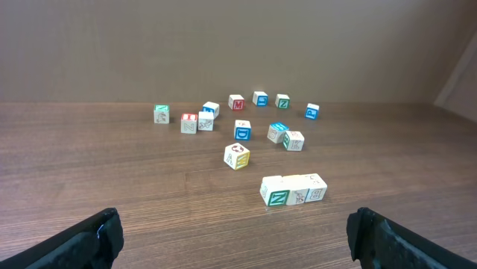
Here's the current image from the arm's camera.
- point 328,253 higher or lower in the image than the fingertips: Lower.
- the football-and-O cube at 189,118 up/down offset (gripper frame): Down: 10.9 centimetres.
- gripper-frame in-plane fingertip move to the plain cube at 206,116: Left: 6.7 centimetres / down: 10.9 centimetres.
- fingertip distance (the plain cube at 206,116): 40.7 centimetres.
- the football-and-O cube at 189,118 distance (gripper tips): 40.1 centimetres.
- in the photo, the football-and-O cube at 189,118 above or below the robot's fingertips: Above.
